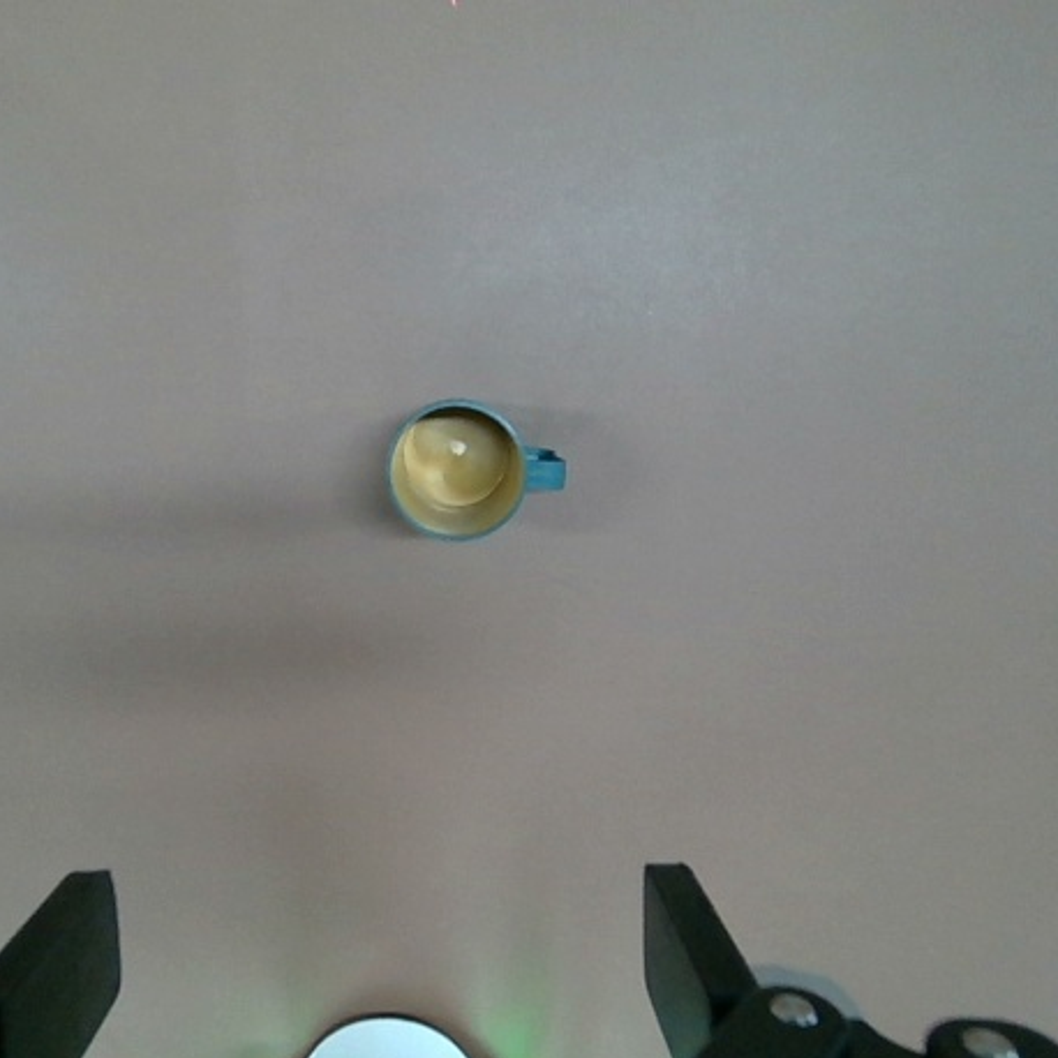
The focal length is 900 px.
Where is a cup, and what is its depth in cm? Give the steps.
Location: (463, 472)
Edges: (431, 405), (504, 523)
Size in the image = sqrt((504 - 431)**2 + (523 - 405)**2) = 139 px
Physical size ~ 9.6 cm
Distance from the camera = focal length * physical size / size in the image = 900 * 9.6 / 139 = 62.2 cm
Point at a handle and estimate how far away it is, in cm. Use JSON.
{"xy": [544, 467], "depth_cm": 58.7}
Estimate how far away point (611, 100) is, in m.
0.555
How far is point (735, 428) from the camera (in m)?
0.601
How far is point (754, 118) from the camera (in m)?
0.554
